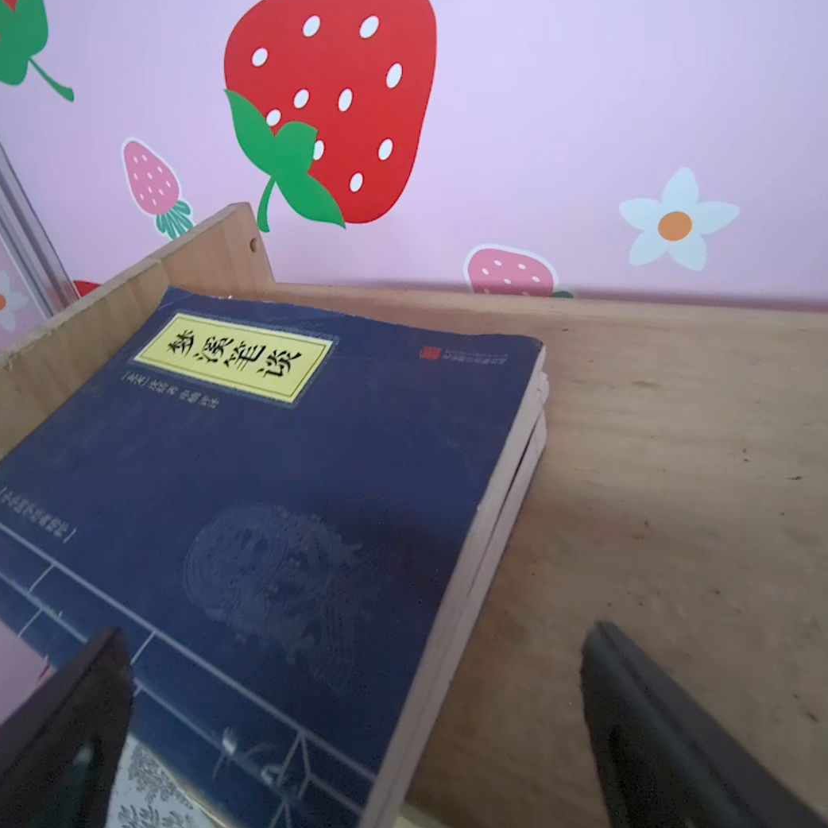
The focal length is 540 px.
- Which half of the picture (left or right) would you mask so that the book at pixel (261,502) stays visible?
a) left
b) right
- b
- After a horizontal flip of this frame, like a selfie preview, where would the book appear: left or right?
a) left
b) right
- b
